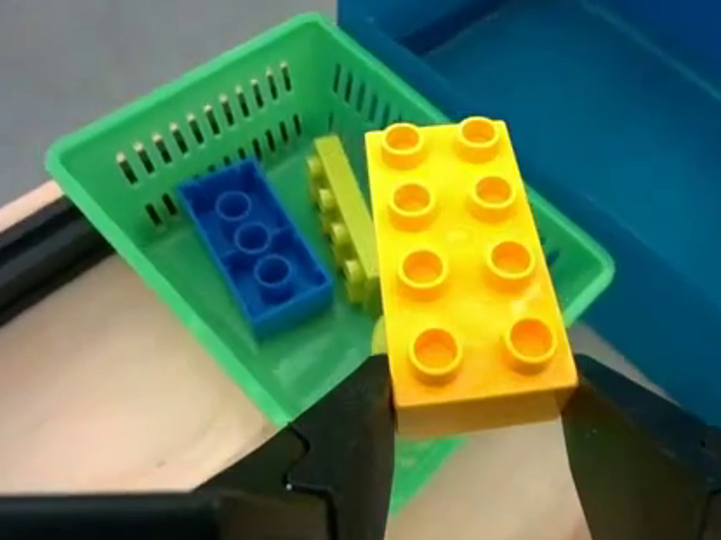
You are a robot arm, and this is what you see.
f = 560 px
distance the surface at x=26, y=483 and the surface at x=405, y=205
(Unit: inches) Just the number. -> 6.6
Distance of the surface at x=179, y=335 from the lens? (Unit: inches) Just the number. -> 8.7
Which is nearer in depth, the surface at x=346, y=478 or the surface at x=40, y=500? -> surface at x=40, y=500
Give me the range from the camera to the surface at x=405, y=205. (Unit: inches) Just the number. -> 4.4
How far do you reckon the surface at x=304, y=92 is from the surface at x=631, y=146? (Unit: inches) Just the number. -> 6.5
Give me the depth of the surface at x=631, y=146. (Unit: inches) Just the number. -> 10.8
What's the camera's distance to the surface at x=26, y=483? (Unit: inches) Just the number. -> 7.7
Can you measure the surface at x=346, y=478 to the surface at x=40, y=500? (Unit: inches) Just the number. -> 1.4
